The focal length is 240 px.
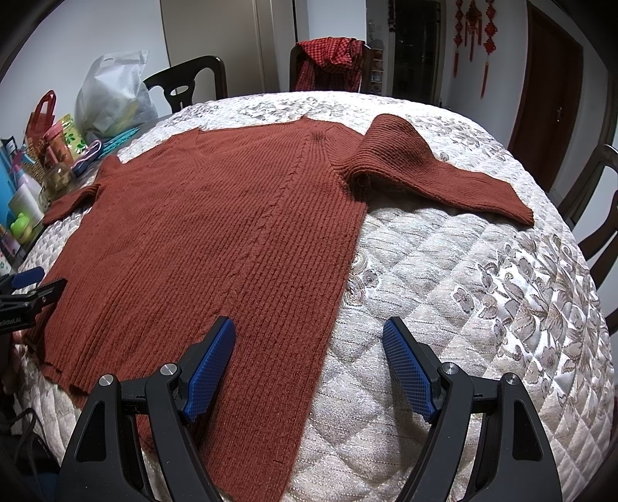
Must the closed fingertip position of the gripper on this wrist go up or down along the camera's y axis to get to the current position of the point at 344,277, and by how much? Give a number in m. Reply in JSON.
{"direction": "up", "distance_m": 0.026}

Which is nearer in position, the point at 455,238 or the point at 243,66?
the point at 455,238

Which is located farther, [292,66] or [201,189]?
[292,66]

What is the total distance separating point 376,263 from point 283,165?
0.447 feet

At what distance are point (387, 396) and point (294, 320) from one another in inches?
2.43

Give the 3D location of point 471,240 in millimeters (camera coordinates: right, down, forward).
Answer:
(131, -15, 157)

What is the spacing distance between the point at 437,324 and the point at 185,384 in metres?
0.127

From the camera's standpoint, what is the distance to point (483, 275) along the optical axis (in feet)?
0.442

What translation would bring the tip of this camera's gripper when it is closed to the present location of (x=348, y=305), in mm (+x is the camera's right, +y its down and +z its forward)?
(22, -11, 1)

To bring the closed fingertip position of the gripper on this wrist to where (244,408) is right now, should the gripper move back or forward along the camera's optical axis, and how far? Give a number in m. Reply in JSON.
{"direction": "back", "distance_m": 0.039}

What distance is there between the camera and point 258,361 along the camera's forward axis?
0.106 meters

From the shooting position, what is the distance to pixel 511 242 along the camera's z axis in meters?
0.152

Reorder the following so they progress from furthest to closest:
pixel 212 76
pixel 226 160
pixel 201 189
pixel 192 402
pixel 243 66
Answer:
pixel 243 66, pixel 212 76, pixel 226 160, pixel 201 189, pixel 192 402

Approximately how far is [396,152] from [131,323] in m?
0.242

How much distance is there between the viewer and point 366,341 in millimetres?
116

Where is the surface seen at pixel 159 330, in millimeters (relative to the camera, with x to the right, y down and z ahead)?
(-86, 41, 115)

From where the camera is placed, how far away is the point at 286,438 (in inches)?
3.25

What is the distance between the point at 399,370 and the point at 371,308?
44 millimetres

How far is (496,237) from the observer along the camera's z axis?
156 millimetres

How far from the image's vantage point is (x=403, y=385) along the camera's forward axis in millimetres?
84

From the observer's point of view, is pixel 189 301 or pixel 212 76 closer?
pixel 189 301

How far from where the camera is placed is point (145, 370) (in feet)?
0.325

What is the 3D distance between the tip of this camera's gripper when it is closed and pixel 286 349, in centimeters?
2.4

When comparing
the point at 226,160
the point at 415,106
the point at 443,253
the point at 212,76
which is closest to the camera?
the point at 443,253

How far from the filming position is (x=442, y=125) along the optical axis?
1.130 ft

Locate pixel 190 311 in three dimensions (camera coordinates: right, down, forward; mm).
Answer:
(-67, 30, 123)

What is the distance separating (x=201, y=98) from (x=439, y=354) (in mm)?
1006
